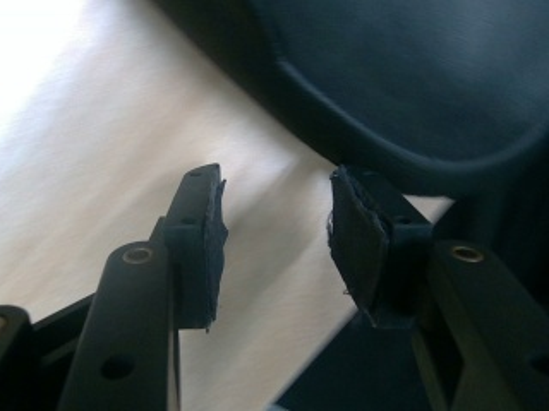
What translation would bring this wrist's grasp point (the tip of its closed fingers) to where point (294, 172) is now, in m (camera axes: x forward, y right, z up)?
(0.012, 0.007, 0.006)

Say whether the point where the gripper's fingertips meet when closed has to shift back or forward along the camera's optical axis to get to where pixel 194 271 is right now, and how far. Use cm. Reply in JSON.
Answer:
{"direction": "back", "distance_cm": 3.1}

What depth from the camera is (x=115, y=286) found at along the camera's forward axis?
63 mm

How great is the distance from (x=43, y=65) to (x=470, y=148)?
0.125m

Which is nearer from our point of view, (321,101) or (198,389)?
(321,101)

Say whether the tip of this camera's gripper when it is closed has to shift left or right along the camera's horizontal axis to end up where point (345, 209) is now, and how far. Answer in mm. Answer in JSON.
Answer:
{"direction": "right", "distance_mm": 19}

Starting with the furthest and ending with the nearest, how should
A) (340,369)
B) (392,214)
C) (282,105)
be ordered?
(340,369) → (282,105) → (392,214)

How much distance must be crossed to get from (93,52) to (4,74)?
26 mm

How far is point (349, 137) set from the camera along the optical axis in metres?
0.101

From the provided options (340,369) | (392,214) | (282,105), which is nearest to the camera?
(392,214)

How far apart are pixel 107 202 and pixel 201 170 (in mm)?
31

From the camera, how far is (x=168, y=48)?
0.357 feet

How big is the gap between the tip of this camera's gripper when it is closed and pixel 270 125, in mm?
23

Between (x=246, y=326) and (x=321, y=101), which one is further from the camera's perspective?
(x=246, y=326)

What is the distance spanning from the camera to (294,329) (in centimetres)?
12.7

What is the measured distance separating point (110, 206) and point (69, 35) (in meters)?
0.051

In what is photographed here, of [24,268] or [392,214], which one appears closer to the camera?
[392,214]

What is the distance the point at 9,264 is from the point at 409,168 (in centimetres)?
12.1

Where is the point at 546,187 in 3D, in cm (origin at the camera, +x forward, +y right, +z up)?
(14.0, 9.9, 0.7)

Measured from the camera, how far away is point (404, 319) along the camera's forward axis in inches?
3.25

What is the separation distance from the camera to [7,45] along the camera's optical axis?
10.1cm

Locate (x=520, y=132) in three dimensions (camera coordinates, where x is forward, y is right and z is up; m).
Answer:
(0.125, 0.080, 0.024)

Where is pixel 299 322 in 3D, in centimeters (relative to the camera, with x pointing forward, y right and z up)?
(12.7, 0.8, -4.0)

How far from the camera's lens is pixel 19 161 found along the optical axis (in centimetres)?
10.5

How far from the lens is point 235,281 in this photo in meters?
0.121

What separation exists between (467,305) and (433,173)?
5.4 cm

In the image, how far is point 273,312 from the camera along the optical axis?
125 millimetres
